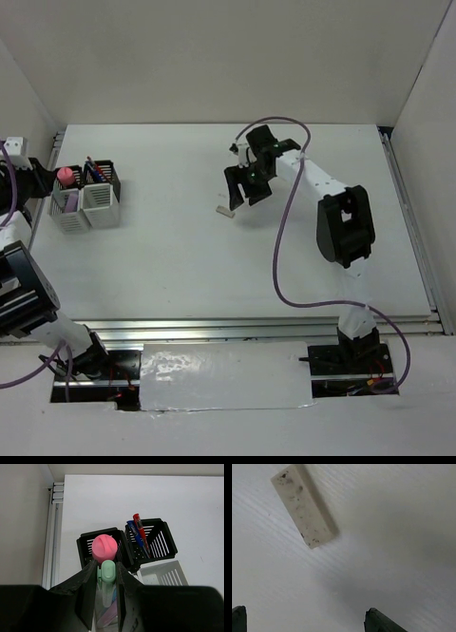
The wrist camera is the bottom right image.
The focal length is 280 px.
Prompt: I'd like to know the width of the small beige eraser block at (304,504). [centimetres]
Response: ~2.5 centimetres

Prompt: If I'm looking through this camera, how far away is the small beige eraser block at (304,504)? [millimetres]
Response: ~181 millimetres

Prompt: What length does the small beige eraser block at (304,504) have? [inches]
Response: ~2.1 inches

